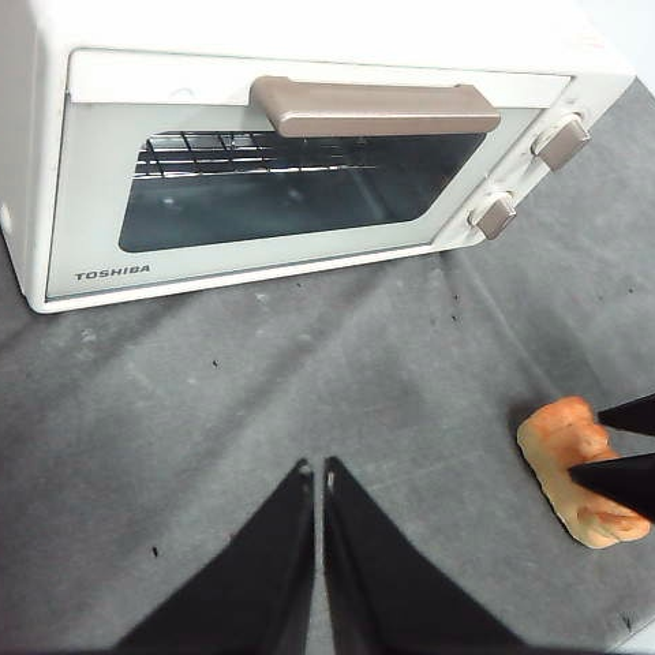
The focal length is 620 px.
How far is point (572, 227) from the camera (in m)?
0.669
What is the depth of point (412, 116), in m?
0.288
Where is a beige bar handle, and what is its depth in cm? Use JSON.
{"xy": [299, 108], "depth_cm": 25.4}
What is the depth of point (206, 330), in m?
0.409
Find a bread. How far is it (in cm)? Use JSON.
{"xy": [560, 437], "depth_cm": 43.5}
